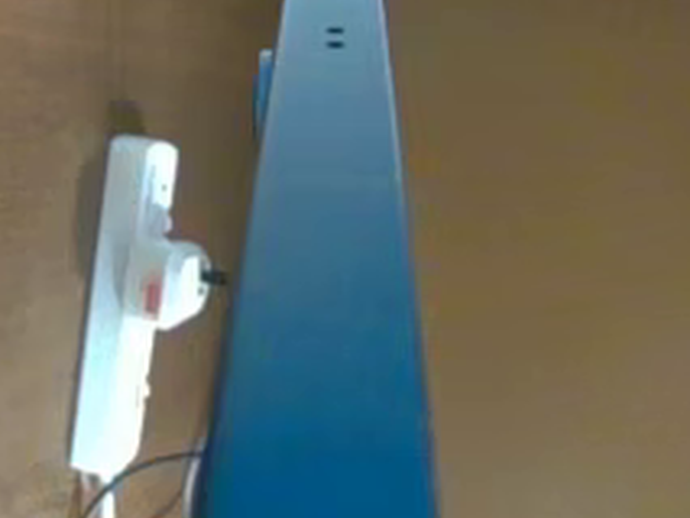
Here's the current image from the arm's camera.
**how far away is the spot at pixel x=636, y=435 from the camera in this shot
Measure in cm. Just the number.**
97.4

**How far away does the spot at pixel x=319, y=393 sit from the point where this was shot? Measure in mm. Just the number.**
76

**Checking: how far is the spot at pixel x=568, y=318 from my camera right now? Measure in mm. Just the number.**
978

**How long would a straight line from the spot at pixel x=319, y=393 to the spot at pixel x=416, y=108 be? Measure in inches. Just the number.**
36.7

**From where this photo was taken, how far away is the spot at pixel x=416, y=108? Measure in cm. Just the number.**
99.4

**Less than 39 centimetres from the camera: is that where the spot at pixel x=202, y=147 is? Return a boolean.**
False

